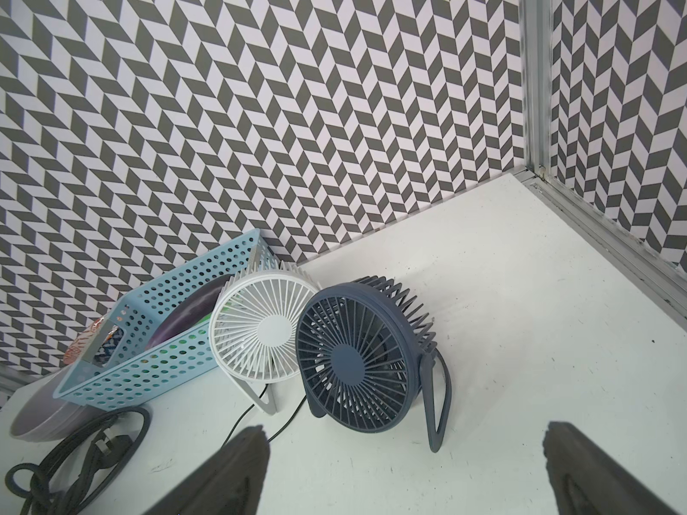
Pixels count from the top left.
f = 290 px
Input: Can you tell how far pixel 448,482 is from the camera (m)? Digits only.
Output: 0.232
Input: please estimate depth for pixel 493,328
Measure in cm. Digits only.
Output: 31.2
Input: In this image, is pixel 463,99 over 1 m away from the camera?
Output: no
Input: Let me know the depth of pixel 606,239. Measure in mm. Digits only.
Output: 360
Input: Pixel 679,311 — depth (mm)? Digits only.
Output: 258
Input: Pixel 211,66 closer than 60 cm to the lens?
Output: yes
